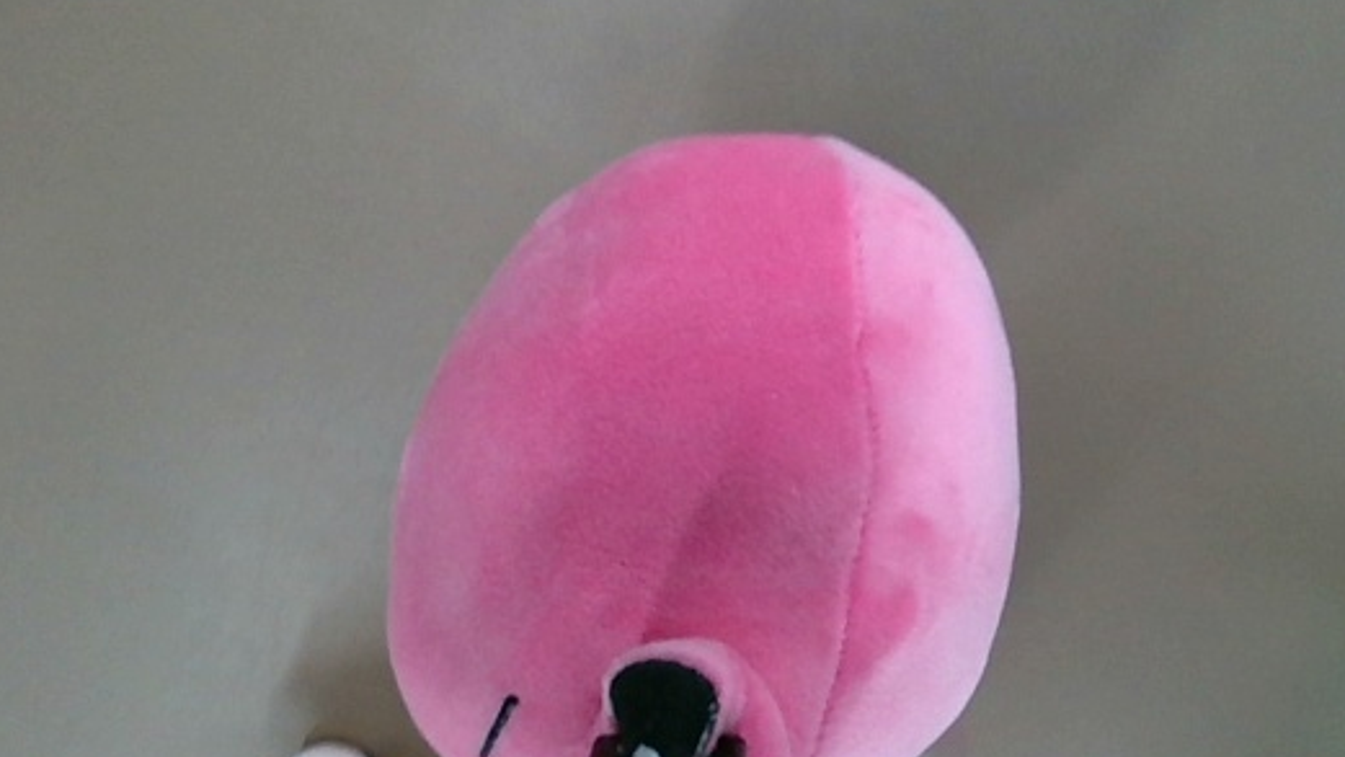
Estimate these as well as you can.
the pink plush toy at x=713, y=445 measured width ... 117 mm
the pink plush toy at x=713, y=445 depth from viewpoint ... 166 mm
